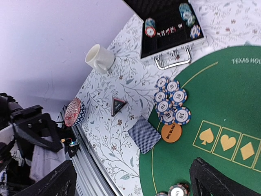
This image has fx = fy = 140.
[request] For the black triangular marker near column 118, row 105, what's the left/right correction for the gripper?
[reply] left 3.9 cm
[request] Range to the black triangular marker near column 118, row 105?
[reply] approx. 42.5 cm
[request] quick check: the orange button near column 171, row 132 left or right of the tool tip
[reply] right
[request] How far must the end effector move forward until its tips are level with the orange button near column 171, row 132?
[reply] approx. 16.6 cm
